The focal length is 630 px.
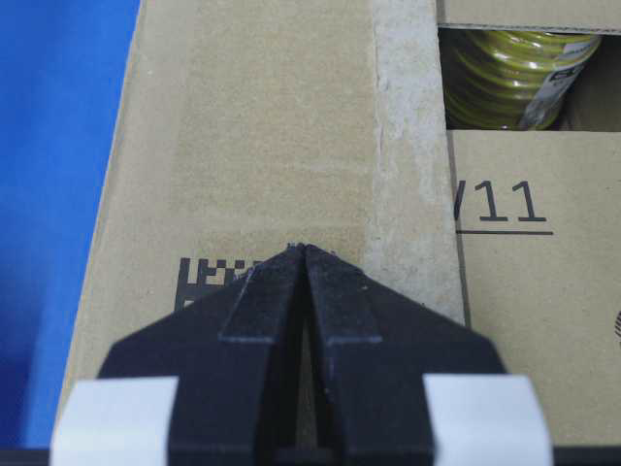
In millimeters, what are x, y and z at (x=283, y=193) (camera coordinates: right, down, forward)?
(-7, -14, 186)

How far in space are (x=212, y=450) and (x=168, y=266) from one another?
0.327 feet

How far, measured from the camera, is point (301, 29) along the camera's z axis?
0.717ft

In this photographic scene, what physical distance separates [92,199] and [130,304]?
147 mm

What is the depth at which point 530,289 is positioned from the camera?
17.8cm

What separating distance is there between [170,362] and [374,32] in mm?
163

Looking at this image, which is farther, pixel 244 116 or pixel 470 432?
pixel 244 116

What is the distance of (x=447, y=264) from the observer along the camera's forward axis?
177 millimetres

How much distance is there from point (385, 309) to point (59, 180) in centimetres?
23.6

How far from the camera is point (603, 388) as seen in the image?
165mm

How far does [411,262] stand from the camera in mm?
177

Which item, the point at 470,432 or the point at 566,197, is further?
the point at 566,197

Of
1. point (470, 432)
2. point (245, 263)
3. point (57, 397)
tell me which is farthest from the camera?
point (57, 397)

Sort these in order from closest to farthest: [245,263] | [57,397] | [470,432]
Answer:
1. [470,432]
2. [245,263]
3. [57,397]

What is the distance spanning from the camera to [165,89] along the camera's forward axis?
20.3cm

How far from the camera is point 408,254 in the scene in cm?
17.8

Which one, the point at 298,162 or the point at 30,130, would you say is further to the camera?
the point at 30,130

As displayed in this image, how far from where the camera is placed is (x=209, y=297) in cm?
11.9

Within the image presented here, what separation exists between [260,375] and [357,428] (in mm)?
17

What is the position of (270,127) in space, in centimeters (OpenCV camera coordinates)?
(-1.1, -3.6, 19.7)

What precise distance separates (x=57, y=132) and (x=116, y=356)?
0.253m

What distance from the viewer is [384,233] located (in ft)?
0.594

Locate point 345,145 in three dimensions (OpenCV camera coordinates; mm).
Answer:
(12, -30, 196)
